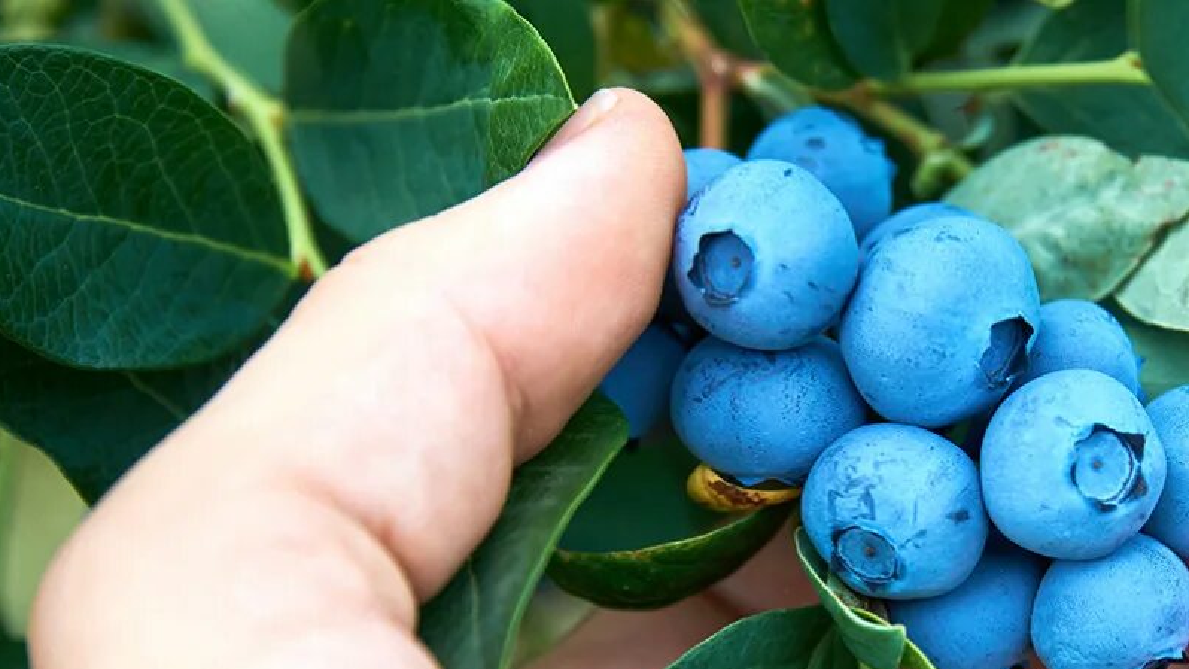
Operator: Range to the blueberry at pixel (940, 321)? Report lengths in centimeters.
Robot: about 18.3 centimeters
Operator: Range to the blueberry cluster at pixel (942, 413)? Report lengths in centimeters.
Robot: about 18.7 centimeters
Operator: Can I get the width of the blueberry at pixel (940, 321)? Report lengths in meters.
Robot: about 0.017 meters
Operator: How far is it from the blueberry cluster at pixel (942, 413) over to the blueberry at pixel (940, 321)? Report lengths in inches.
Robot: about 0.3 inches
